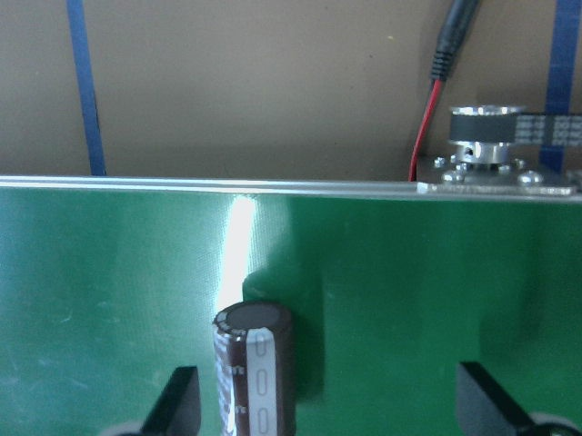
1. the camera and the capacitor near [255, 372] less than 40 cm apart? Return JSON.
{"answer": true}
2. What depth does the camera see pixel [24, 49] at, in centimetres? Return JSON.
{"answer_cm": 24}
3. Is the distance from the camera to pixel [134, 366] smaller than the distance from the camera to pixel [152, 133]? Return JSON.
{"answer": true}
